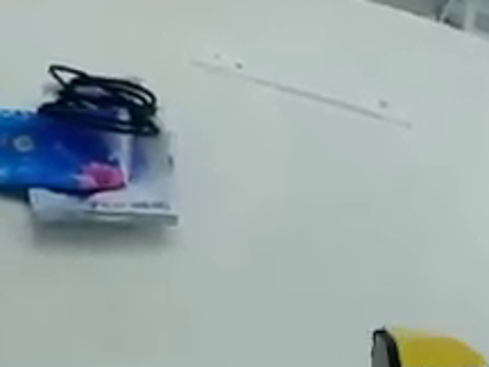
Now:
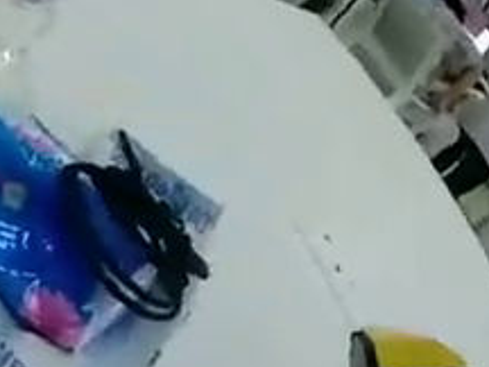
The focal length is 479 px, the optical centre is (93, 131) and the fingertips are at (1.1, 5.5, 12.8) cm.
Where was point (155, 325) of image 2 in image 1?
[153, 140]
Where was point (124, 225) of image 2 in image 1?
[94, 101]
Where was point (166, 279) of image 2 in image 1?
[135, 111]
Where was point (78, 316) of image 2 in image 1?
[110, 165]
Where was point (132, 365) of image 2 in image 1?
[161, 172]
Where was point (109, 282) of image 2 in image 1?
[110, 127]
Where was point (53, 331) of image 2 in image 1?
[106, 181]
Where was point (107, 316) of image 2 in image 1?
[125, 150]
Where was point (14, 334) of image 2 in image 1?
[88, 197]
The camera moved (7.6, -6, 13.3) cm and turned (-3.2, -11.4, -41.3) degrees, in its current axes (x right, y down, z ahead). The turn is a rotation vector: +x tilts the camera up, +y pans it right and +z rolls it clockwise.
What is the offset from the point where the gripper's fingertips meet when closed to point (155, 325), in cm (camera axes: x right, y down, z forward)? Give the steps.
Same point in image 1: (153, 140)
Lens distortion: too large to triangulate
Depth by eye ≈ 25.7 cm
Right of the camera ≈ 3.5 cm
Down from the camera ≈ 11.1 cm
From the fingertips = (right, down, depth) - fingertips = (3.5, 11.1, 25.7) - (1.1, 5.5, 12.8) = (2.4, 5.6, 12.9) cm
Between the fingers? no
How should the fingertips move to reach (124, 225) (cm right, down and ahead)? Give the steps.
Same point in image 1: (94, 101)
Lens distortion: small
Without the rotation = (94, 101) rotated by (3.2, 11.4, 41.3) degrees = (212, 117)
Shift in y = 117 - 225 = -108 px
Pixels from centre = 117 - 131 = -14 px
Depth = (focal length · move down - pixels from centre · move ahead) / shift = (479 · (-6) - (-14) · 13.3) / (-108) = (-2874 - (-186.2)) / (-108) = -2687.8 / (-108) = 24.9 cm
Right of the camera = (x - centre x) · depth / focal length = (124 - 93) · 24.9 / 479 = 1.6 cm
Down from the camera = (y - centre y) · depth / focal length = (225 - 131) · 24.9 / 479 = 4.9 cm
From the fingertips = (right, down, depth) - fingertips = (1.6, 4.9, 24.9) - (1.1, 5.5, 12.8) = (0.5, -0.6, 12.1) cm
Between the fingers? no
